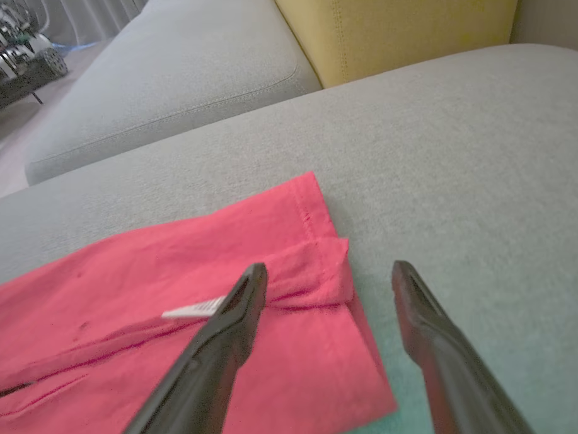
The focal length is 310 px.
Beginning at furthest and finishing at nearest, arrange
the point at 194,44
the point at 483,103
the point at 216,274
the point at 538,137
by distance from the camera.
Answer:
the point at 194,44 → the point at 483,103 → the point at 538,137 → the point at 216,274

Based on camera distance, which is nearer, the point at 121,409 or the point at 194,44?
the point at 121,409

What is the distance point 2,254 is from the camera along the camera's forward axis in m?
0.306

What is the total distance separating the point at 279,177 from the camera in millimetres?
261

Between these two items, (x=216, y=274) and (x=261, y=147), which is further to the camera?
(x=261, y=147)

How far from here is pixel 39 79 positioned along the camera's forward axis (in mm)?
2475

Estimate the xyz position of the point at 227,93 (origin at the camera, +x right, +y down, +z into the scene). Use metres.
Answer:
(-0.100, -0.203, 0.545)

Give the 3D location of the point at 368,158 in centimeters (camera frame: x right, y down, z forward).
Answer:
(6.4, -4.7, 25.0)

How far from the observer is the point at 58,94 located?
2.236m

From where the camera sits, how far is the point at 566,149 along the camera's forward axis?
20.3cm

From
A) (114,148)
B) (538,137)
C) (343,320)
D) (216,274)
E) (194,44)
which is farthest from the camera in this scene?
(194,44)

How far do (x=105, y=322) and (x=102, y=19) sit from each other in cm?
392.5

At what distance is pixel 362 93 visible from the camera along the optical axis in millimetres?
338

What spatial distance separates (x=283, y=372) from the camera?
13.0 centimetres

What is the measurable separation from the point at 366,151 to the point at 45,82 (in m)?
3.067

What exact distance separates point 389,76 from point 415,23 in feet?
0.531

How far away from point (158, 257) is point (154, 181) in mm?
147

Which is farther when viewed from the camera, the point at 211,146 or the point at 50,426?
the point at 211,146

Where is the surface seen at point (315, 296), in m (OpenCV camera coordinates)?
(0.013, 0.040, 0.152)

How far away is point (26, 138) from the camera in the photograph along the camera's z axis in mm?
1801

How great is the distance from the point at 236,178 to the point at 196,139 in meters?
0.112

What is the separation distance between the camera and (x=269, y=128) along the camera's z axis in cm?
33.3

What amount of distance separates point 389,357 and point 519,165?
16.5 cm
